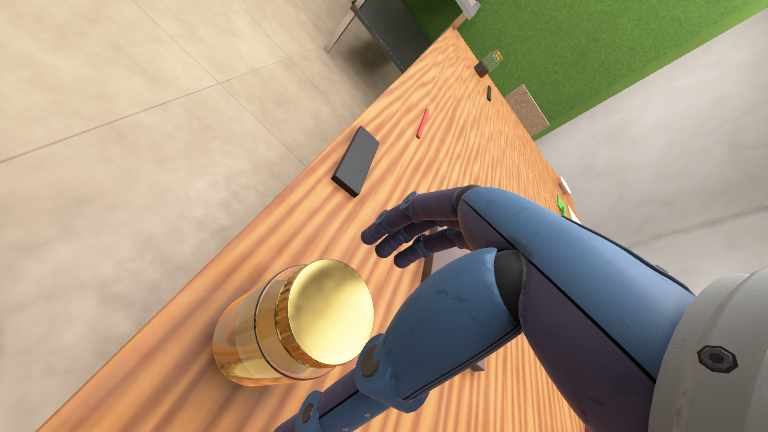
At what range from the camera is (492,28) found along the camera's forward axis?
262.4 cm

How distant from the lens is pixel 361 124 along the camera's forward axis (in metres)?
0.561

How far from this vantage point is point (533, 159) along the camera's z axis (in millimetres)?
1790

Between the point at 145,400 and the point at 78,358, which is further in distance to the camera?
the point at 78,358

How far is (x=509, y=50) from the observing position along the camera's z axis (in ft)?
8.820

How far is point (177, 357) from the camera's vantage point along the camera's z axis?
8.87 inches

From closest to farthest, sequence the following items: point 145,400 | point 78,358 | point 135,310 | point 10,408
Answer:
point 145,400
point 10,408
point 78,358
point 135,310

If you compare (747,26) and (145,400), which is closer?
(145,400)

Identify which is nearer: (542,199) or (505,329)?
(505,329)

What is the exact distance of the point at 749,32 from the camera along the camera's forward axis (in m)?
2.512

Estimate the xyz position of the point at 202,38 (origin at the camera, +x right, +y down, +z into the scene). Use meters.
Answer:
(-0.871, -0.852, 1.344)

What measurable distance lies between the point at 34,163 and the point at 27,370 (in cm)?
53.5

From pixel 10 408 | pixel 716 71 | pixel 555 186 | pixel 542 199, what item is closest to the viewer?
pixel 10 408

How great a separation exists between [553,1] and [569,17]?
0.197 m

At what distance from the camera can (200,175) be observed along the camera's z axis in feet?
3.491

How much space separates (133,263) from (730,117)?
16.216 feet

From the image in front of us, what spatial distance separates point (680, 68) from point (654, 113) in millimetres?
445

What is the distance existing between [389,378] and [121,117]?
51.74 inches

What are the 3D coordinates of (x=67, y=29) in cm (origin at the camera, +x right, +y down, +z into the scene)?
(-108.7, -64.1, 96.2)

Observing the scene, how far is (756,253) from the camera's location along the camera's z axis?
3.076 metres

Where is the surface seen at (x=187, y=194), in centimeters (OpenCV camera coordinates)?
(-70.4, -7.7, 100.4)

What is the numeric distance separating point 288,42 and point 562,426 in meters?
2.221

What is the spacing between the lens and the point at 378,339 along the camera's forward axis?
105 mm
